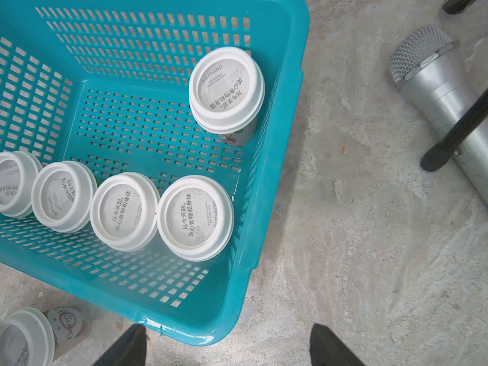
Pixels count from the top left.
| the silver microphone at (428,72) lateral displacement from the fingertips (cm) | 18 to the right |
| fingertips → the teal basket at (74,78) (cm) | 40 |
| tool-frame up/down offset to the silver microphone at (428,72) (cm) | 10 up |
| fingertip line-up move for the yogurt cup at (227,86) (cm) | 0 to the left and 9 up |
